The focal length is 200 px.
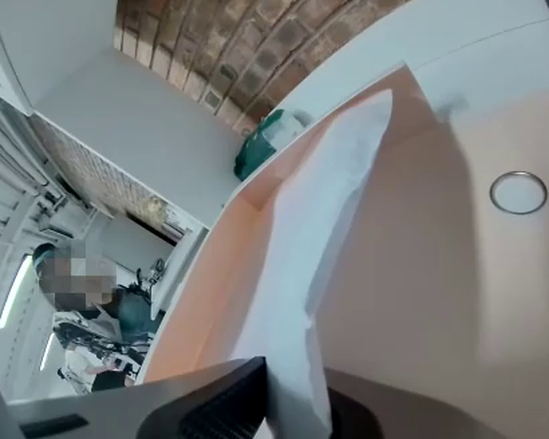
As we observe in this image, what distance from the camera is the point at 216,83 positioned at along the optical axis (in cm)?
47.2

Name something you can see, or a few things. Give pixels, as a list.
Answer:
- sheet [311,248]

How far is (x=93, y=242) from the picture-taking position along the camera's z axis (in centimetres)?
218.1

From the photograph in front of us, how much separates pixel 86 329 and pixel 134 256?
138.9 cm

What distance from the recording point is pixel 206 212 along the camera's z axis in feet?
1.352

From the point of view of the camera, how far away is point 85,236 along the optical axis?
2168mm

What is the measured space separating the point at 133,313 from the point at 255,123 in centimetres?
115.4

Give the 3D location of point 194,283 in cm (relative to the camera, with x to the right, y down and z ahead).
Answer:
(-7.1, 5.5, 16.5)

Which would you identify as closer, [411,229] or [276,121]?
[411,229]

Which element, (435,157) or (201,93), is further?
(201,93)

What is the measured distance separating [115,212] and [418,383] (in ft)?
10.280

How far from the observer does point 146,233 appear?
2.117 m

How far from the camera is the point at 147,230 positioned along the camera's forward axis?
7.010 feet

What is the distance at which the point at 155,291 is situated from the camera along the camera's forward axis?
1.181 metres

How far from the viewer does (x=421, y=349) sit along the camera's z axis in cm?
6.1

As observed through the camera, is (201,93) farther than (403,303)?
Yes

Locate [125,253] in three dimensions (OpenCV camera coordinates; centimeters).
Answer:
(-165.7, 31.5, 191.4)

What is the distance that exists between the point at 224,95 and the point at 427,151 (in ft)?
1.696
